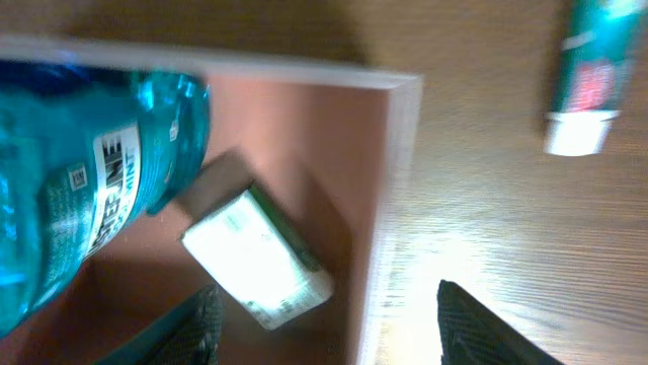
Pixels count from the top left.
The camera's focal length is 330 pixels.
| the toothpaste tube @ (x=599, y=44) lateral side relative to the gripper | right |
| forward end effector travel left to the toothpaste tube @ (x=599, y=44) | 0.098 m |
